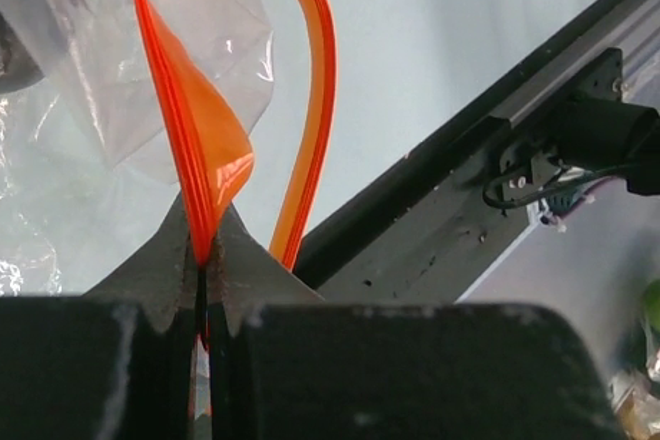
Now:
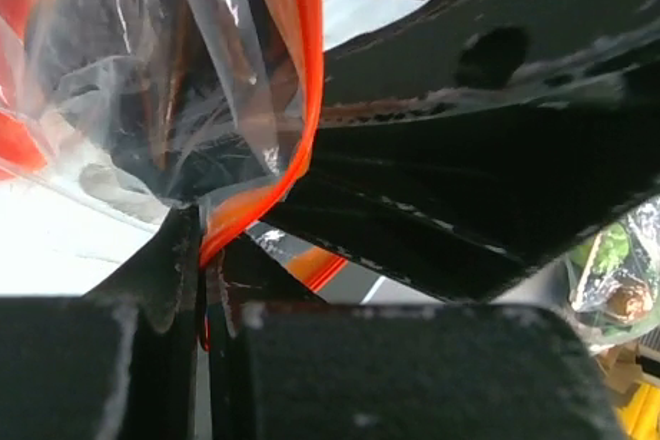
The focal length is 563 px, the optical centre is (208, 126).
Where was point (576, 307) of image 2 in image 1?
[652, 374]
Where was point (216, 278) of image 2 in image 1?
on the gripper
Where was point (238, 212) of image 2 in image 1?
moved
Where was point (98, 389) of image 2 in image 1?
on the gripper
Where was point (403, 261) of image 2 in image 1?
moved
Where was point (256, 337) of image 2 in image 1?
on the gripper
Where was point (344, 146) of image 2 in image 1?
moved
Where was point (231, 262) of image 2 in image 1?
on the gripper
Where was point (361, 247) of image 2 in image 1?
moved
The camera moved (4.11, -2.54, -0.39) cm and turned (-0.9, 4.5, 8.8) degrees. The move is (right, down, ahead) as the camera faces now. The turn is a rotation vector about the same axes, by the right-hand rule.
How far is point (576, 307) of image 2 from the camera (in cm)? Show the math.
In image 1: (652, 374)
Lens distortion: too large to triangulate
Depth by eye ≈ 69.3 cm
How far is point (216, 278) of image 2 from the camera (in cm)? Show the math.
In image 1: it moves with the camera, so can't triangulate
Depth by eye ≈ 8.9 cm
